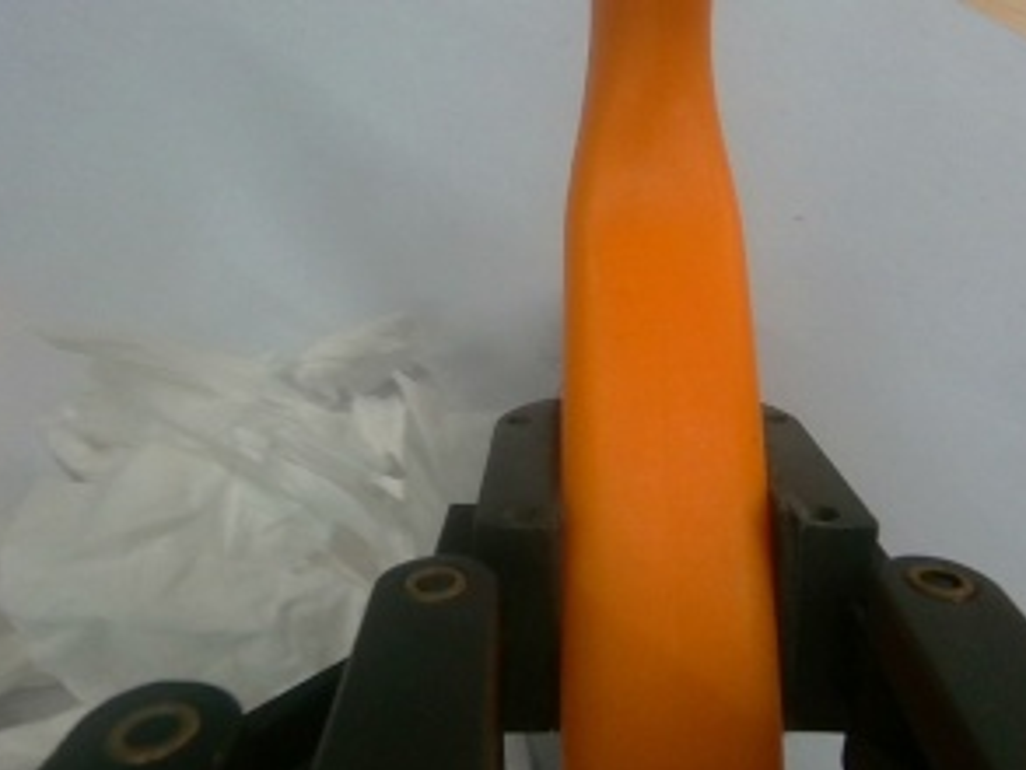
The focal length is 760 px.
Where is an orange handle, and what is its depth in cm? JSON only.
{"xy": [670, 607], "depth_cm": 7.8}
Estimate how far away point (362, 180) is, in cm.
18.9
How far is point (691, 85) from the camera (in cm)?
10.7
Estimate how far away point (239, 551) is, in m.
0.120
